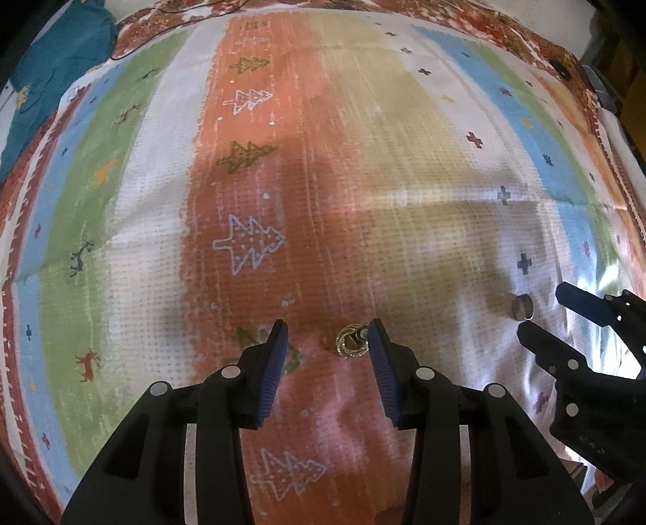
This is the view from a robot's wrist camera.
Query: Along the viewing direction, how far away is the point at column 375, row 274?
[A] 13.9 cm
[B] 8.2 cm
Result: A
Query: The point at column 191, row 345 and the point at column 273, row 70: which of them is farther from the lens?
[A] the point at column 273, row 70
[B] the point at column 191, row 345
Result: A
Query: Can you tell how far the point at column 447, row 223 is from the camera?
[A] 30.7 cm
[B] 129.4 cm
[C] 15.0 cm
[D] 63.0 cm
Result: C
